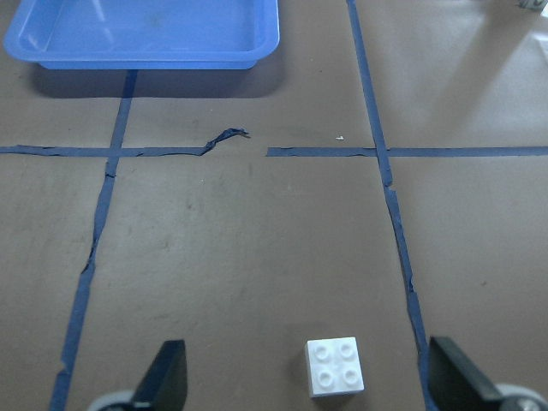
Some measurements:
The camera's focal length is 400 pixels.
tcp to the block near [334, 368] along the approach axis, how far
A rough figure will do. Tell me briefly. Answer: Estimated 8 cm.
Is the target, the block near [334, 368], left or right of where the fingers are? Tell me briefly. Answer: Easy: right.
Vertical misalignment, gripper frame, to the block near [334, 368]: how much and which way? A rough figure will do. Tell me briefly. Answer: It's 5 cm down.
